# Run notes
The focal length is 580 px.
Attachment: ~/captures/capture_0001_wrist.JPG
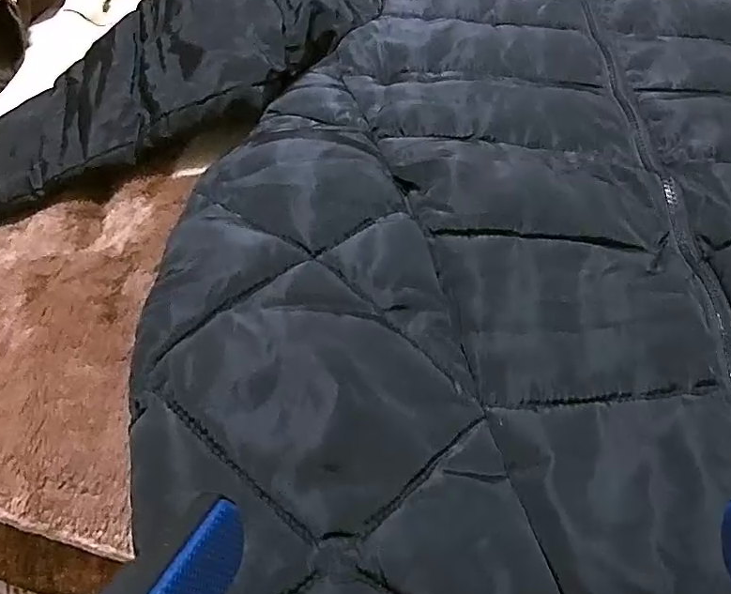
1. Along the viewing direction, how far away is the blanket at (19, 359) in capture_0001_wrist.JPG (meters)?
Close to 0.263 m.
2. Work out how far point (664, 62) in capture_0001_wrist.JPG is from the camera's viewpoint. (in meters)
Looks like 0.359 m.
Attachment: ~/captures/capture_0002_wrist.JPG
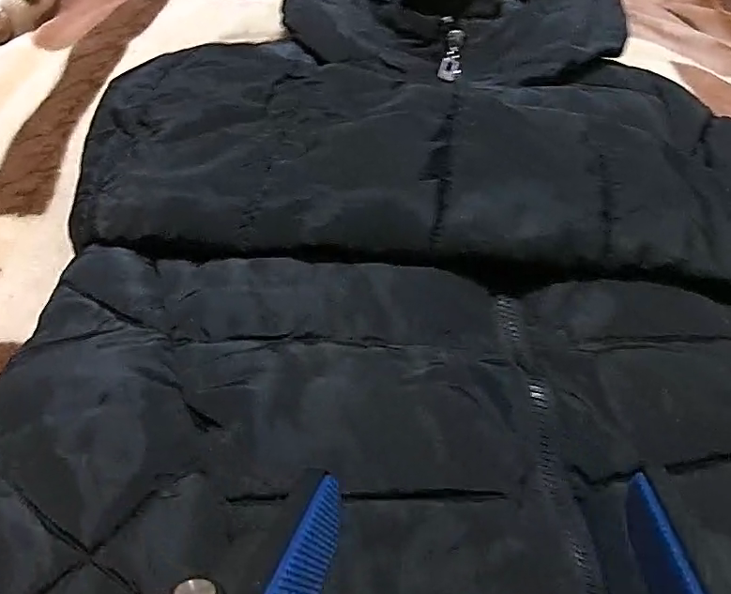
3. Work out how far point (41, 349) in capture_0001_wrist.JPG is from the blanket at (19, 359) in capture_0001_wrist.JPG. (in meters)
0.016 m
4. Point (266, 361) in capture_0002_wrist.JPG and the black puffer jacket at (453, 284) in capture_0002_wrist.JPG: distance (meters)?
Close to 0.102 m.
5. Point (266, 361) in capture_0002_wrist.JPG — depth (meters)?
0.241 m or so.
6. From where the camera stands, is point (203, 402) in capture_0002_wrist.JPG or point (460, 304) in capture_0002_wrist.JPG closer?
Looks like point (203, 402) in capture_0002_wrist.JPG.
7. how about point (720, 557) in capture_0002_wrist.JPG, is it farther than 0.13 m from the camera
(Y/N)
N
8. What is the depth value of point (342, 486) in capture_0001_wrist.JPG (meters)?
Looks like 0.174 m.
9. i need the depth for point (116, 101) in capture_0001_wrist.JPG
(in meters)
0.360 m or so.
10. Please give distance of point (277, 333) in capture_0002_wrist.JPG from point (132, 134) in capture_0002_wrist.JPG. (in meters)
The distance is about 0.158 m.
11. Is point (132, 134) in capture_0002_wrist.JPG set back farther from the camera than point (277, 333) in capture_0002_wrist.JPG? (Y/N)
Y
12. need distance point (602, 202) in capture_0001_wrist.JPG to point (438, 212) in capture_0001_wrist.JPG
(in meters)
Somewhere around 0.085 m.
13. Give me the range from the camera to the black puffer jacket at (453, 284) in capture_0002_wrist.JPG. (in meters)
Around 0.285 m.
